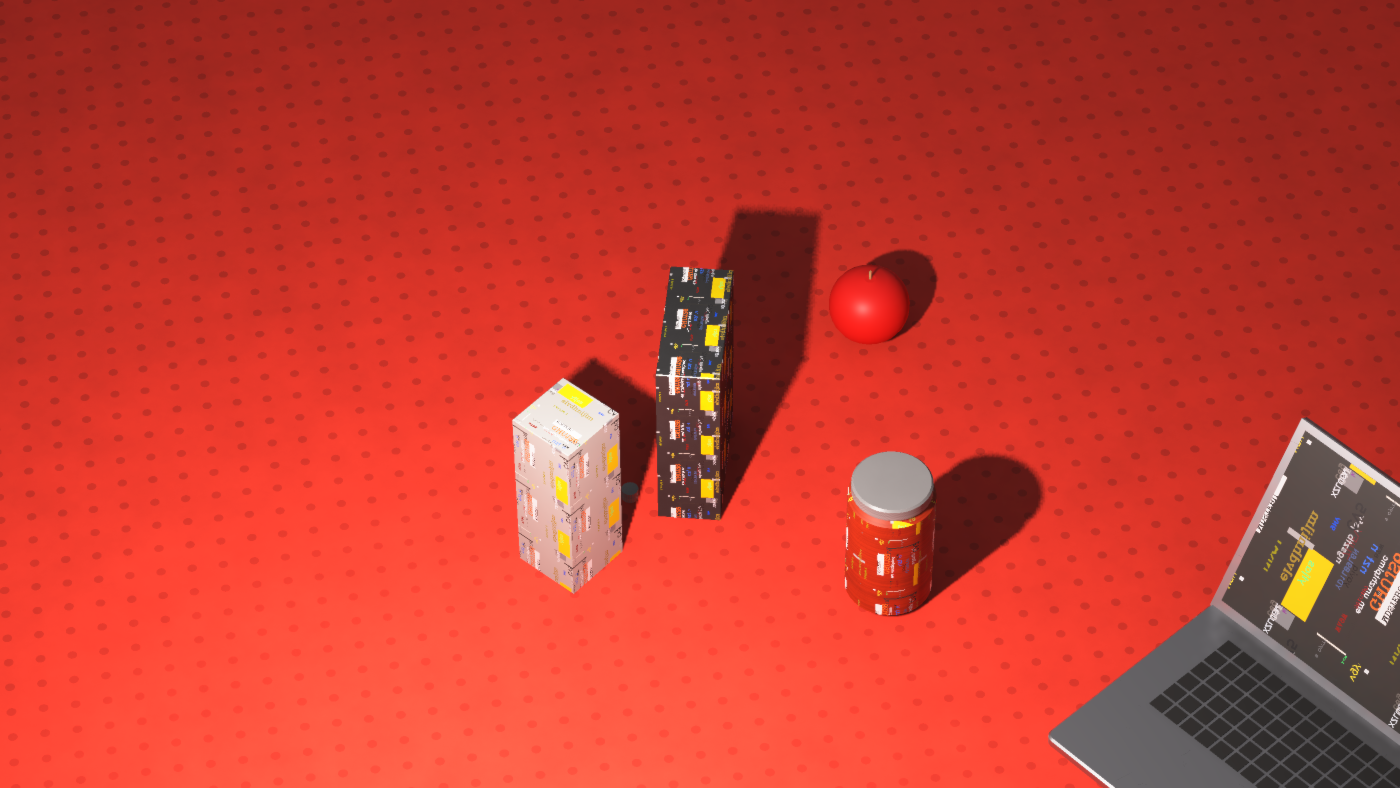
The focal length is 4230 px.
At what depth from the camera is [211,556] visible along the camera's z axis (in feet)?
13.528

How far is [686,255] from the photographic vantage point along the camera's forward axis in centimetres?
439.8

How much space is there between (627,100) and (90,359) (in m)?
0.661

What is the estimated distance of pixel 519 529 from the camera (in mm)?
4087

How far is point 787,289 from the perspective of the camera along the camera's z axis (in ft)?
14.319

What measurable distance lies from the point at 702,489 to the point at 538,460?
0.683 feet

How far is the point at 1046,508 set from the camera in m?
4.161

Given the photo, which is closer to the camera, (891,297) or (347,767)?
(347,767)

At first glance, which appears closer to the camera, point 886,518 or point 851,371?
point 886,518

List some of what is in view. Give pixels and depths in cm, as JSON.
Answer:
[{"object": "box", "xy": [694, 393], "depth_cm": 401.9}, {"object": "jar", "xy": [890, 533], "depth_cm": 397.3}]

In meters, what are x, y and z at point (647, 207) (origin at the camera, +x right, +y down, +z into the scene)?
(-0.055, -0.196, 4.446)

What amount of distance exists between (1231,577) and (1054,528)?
194 millimetres

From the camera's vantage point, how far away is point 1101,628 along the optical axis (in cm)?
405.8

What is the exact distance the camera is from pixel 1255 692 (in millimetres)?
3988

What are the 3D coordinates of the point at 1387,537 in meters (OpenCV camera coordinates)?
(0.638, 0.133, 3.928)

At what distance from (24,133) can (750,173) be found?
77.9cm

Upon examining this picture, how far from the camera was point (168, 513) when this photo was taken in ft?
13.652

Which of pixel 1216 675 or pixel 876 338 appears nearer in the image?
pixel 1216 675
